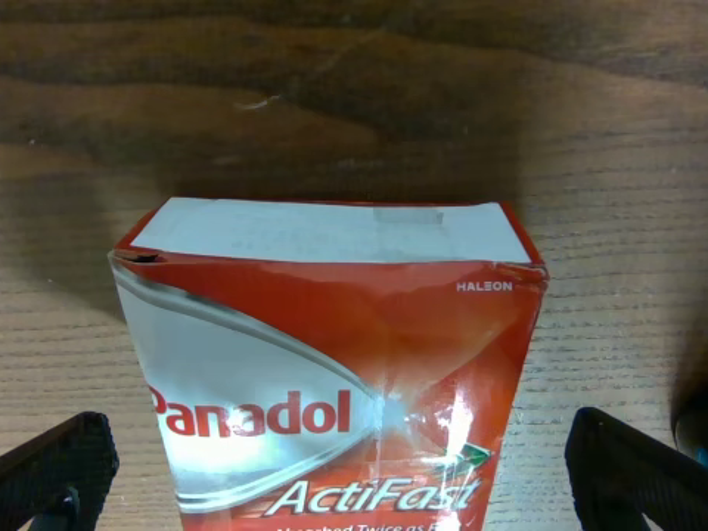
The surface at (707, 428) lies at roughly 0.126 m from the camera.
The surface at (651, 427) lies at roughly 0.139 m from the camera.
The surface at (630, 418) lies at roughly 0.137 m from the camera.
